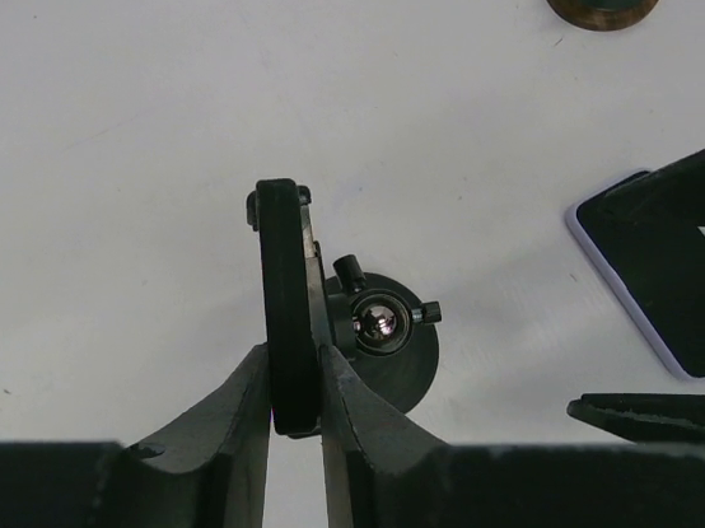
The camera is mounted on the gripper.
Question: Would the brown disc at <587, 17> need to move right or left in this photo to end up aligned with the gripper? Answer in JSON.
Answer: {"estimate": "left"}

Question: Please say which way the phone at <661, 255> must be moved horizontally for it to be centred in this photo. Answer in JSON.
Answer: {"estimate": "left"}

